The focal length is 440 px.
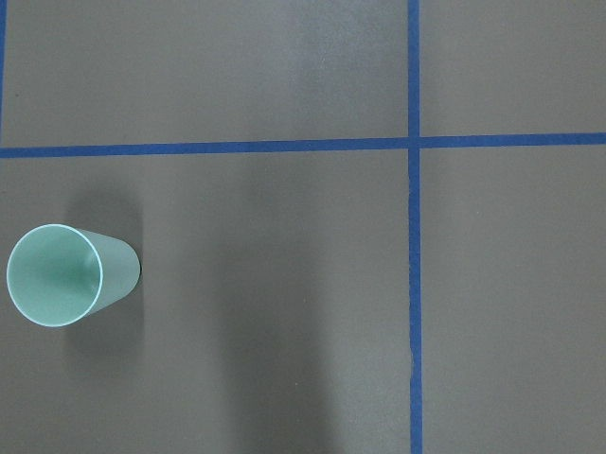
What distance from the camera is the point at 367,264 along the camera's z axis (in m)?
0.388

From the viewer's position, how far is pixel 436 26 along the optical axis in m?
0.391

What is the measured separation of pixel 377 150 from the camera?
392 millimetres

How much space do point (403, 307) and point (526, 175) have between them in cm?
15.7

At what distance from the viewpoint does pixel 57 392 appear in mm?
411

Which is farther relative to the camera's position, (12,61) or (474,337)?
(12,61)

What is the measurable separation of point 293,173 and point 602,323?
29.4cm

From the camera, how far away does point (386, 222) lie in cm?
38.8

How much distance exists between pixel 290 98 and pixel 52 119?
23.3 cm

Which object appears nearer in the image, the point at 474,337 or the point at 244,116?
the point at 474,337

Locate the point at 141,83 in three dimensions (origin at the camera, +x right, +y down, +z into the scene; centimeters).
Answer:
(-15.4, -13.5, 41.5)

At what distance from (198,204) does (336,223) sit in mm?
129

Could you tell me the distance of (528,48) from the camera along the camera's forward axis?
0.383m

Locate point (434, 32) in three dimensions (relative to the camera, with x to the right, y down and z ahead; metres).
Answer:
(0.117, -0.173, 0.391)

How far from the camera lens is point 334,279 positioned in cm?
39.0

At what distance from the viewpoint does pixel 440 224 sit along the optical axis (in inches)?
15.11

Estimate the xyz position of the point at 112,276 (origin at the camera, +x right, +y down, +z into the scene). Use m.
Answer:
(-0.150, 0.040, 0.343)

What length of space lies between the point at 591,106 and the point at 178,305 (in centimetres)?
40.6

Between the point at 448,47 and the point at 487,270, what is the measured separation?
201mm

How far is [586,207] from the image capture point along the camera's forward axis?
373 mm

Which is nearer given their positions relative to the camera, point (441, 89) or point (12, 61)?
point (441, 89)
